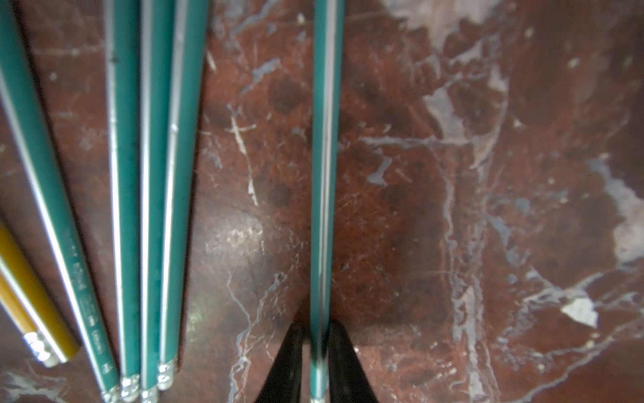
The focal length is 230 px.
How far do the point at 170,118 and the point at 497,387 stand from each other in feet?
0.534

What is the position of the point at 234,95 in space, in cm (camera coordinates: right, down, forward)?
(-2.3, -2.9, 6.6)

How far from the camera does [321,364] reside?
9.7 cm

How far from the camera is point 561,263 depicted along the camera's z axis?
7.9 centimetres

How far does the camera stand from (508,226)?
7.6 cm

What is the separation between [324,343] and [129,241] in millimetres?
83

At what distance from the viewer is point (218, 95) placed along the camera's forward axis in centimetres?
6.7

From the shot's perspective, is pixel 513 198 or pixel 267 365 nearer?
pixel 513 198

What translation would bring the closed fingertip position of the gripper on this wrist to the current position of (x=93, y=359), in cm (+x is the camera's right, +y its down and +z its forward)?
(-9.9, 1.5, 0.6)

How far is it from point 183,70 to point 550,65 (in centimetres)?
9.8

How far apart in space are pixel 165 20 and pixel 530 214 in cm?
11.9

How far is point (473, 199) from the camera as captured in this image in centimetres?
7.3

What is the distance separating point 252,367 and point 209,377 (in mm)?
24

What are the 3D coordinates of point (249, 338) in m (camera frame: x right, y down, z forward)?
(-0.029, 0.055, 0.100)

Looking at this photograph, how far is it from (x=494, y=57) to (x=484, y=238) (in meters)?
0.052

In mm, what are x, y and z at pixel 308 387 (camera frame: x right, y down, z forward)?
(-3, 83, 109)

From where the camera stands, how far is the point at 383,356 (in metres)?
0.099

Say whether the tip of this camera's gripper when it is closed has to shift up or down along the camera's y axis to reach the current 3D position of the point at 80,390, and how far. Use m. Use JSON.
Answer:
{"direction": "down", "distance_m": 0.042}

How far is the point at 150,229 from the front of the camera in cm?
7.7

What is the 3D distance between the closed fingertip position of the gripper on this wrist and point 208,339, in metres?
0.049

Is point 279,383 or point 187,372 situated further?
point 187,372

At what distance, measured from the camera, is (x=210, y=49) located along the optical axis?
0.063 metres

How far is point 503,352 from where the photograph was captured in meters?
0.095

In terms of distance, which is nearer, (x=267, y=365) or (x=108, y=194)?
(x=108, y=194)

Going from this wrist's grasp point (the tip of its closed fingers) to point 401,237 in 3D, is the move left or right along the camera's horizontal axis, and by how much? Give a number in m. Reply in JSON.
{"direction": "right", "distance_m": 0.030}
